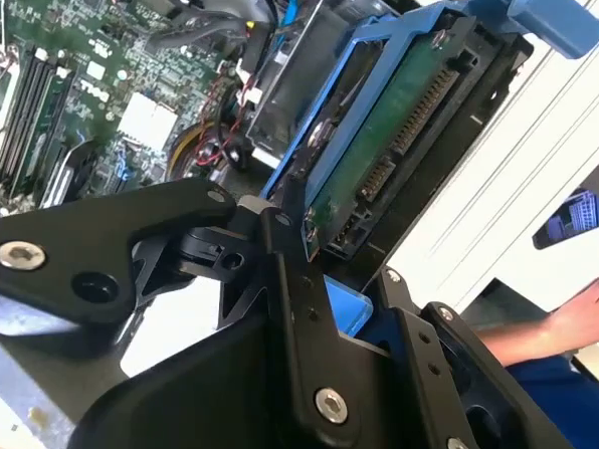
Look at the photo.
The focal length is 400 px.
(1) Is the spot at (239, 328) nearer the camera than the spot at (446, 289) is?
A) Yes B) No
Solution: A
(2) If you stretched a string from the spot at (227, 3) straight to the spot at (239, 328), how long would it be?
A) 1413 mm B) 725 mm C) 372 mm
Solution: C
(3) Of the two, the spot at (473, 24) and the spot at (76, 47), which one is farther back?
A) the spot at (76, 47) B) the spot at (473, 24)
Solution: A
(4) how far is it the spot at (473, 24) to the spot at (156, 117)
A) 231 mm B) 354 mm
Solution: B
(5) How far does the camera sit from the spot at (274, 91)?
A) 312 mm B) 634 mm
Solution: A
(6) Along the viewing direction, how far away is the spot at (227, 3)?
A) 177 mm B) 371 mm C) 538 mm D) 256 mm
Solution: B
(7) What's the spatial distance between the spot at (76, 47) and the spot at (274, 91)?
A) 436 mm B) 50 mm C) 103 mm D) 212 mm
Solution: D
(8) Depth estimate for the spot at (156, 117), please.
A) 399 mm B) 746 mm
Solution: A
